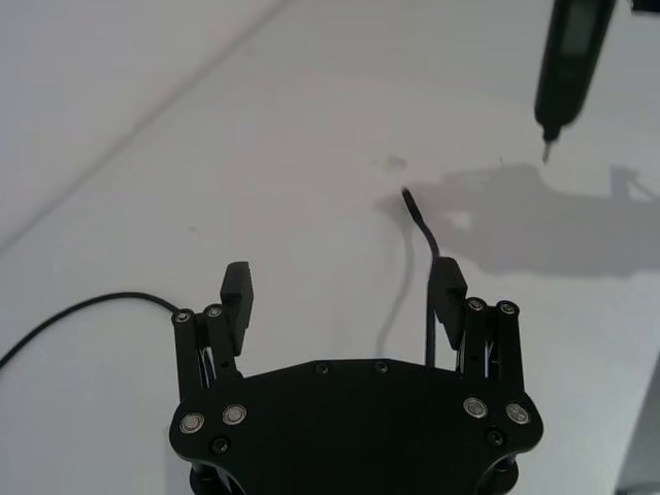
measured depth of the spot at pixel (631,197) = 27.8 cm.
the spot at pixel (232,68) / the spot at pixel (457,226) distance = 36.7 cm.
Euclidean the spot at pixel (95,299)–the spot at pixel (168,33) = 31.4 cm.
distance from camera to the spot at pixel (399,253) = 29.6 cm.
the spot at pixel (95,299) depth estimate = 33.5 cm.
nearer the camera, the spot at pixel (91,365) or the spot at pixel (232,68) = The spot at pixel (91,365).
